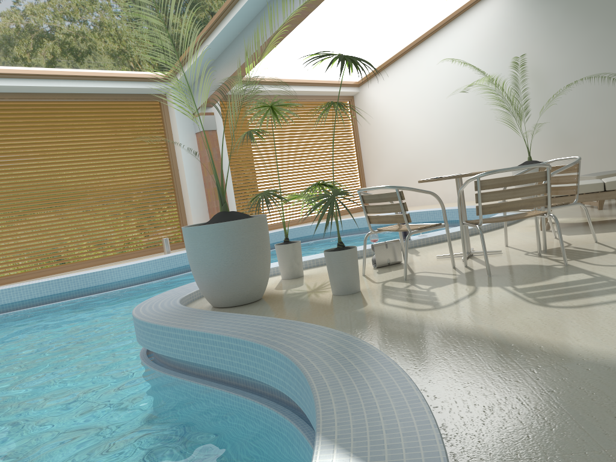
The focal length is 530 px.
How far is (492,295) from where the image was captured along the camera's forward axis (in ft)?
10.5

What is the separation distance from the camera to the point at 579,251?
164 inches

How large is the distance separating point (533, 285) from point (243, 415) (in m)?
1.93

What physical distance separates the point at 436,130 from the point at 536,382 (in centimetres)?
1089

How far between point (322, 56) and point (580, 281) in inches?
83.8

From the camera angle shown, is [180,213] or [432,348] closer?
[432,348]

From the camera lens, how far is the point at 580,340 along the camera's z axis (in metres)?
2.23

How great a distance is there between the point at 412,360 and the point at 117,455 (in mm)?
1380

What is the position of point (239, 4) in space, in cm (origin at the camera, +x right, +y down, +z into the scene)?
(-106, -349, 823)

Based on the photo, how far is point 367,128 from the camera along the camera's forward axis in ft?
44.8

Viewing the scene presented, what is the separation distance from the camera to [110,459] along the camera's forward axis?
235 centimetres

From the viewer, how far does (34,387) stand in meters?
3.61

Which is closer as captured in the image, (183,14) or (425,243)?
(425,243)

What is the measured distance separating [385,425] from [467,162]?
10.9 metres

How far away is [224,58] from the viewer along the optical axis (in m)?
9.35

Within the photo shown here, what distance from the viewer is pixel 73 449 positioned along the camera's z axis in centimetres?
252

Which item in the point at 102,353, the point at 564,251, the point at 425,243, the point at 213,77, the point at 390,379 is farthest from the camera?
the point at 213,77

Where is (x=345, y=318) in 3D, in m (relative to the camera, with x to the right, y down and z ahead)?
(0.22, 0.52, 3.17)

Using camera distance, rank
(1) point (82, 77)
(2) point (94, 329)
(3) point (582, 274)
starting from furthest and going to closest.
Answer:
(1) point (82, 77), (2) point (94, 329), (3) point (582, 274)

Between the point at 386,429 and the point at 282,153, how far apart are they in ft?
37.0

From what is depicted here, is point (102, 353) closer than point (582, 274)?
No

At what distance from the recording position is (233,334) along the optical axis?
9.37 ft

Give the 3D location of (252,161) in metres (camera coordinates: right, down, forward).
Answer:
(-1.24, -1.55, 11.91)
